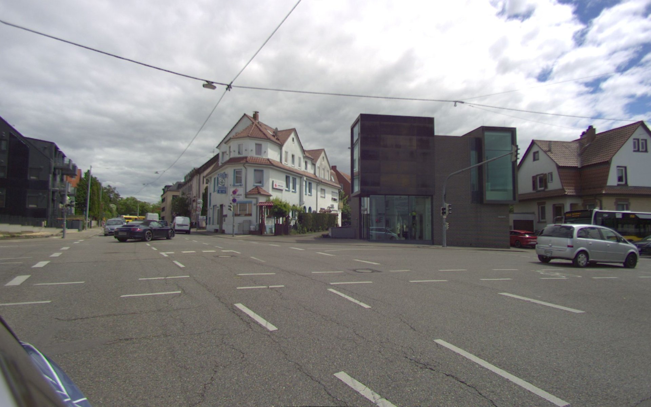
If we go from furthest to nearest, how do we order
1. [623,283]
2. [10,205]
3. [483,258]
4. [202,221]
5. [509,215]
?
[202,221] > [10,205] > [509,215] > [483,258] > [623,283]

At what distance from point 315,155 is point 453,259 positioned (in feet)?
127

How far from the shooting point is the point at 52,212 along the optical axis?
4146 centimetres

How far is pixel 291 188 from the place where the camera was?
41.6m

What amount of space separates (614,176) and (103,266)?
36.6 metres

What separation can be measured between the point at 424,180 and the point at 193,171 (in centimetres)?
5650

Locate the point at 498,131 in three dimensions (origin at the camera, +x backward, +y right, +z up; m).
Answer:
(-27.95, 14.71, 5.69)

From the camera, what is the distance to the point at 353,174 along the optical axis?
29337 millimetres

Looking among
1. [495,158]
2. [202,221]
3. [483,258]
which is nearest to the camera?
[483,258]

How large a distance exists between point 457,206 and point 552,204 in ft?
38.9

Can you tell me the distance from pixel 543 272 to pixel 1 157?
4916cm

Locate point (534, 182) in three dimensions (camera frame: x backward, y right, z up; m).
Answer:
(-34.15, 21.59, 1.93)

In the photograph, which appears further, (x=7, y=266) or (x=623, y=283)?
(x=7, y=266)

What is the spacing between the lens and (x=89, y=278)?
7461 millimetres

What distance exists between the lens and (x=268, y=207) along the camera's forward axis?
34397 millimetres

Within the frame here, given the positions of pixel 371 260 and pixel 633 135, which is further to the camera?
pixel 633 135

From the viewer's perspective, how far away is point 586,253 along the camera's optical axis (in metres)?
12.4

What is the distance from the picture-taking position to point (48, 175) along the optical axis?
38.4 metres

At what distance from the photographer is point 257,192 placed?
115 ft

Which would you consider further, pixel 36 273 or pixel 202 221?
pixel 202 221

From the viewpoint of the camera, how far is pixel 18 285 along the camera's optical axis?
6750 mm

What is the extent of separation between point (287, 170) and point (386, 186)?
16.3 m

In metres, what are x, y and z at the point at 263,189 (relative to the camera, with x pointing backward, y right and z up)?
(-36.48, -6.08, 1.36)
